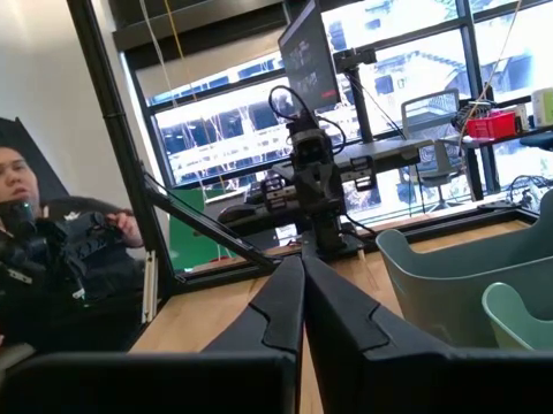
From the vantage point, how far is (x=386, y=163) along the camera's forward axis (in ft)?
3.73

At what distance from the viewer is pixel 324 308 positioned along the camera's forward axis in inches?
3.10

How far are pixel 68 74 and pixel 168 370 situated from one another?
3.61 m

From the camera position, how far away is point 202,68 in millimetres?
3523

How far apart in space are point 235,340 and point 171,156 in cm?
382.4

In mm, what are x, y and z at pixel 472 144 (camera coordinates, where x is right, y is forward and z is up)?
(1204, 2295, 385)

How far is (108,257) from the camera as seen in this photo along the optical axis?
94.0cm

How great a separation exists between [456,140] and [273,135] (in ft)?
5.41

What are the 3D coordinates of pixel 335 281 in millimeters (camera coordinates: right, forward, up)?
(14, 87, -17)

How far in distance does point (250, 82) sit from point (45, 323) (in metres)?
3.08

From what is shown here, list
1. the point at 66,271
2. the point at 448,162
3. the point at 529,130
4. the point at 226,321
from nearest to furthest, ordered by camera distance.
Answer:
the point at 226,321 < the point at 66,271 < the point at 529,130 < the point at 448,162

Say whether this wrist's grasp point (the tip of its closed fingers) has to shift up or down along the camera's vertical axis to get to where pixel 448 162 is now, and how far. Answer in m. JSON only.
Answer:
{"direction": "up", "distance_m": 0.361}

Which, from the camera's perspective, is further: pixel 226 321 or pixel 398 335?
pixel 226 321

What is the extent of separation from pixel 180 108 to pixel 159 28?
75.5cm

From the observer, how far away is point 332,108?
47.65 inches

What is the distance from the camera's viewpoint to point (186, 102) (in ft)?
11.79

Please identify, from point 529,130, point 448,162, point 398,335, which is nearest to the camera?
point 398,335

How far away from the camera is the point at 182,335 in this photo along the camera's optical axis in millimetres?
603

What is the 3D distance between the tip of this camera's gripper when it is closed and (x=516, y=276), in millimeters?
270

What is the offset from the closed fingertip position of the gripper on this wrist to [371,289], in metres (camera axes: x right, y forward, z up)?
(0.141, 0.481, -0.111)

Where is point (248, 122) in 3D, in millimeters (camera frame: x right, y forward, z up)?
(-271, 3578, 812)

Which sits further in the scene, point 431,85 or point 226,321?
point 431,85

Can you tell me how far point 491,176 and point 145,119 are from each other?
3.21 metres

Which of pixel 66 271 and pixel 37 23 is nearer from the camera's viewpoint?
pixel 66 271

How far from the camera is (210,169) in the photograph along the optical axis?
144.94 inches

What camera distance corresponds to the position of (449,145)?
2.77 m

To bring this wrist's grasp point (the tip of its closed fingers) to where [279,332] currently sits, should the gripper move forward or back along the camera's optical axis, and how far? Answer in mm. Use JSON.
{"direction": "back", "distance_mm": 46}
